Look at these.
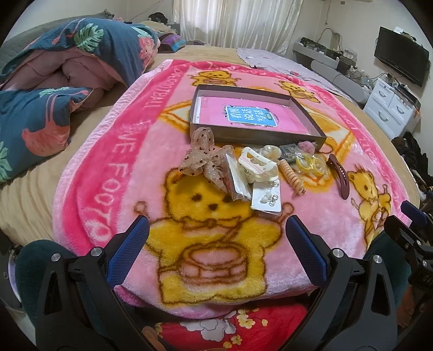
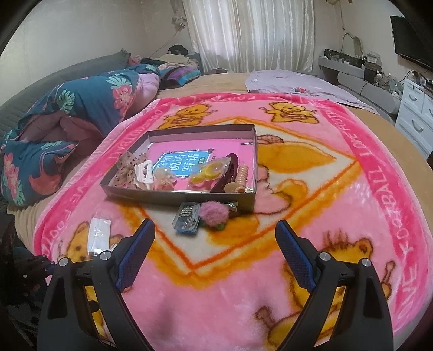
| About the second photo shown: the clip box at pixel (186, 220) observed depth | 220 mm |
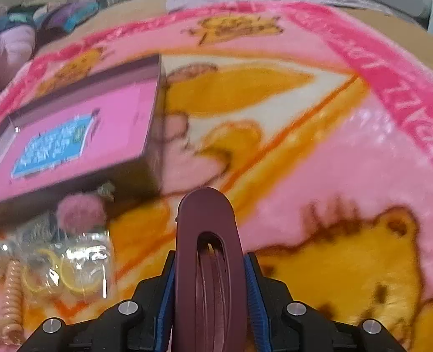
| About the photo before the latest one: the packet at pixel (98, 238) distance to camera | 208 mm |
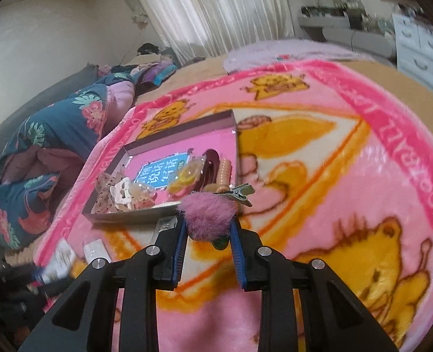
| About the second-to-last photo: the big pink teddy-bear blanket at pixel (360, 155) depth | 198 mm |
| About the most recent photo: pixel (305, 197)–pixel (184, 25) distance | 2815 mm |
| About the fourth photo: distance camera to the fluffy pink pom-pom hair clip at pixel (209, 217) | 111 mm |
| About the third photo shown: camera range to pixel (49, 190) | 177 mm |
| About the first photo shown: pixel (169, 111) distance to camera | 387 mm |
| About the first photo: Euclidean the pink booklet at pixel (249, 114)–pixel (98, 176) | 361 mm |
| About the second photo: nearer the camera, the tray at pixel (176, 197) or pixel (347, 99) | The tray at pixel (176, 197) |
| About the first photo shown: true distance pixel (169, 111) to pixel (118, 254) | 380 mm |
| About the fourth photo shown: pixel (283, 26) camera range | 1813 mm |
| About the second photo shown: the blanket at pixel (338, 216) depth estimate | 199 mm |
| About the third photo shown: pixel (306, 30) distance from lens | 418 mm |
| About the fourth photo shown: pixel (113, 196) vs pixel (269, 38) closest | Pixel (113, 196) |
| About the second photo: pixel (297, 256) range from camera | 76 mm |
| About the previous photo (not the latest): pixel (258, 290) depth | 84 mm |
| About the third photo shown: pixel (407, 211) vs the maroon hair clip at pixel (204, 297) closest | The maroon hair clip at pixel (204, 297) |
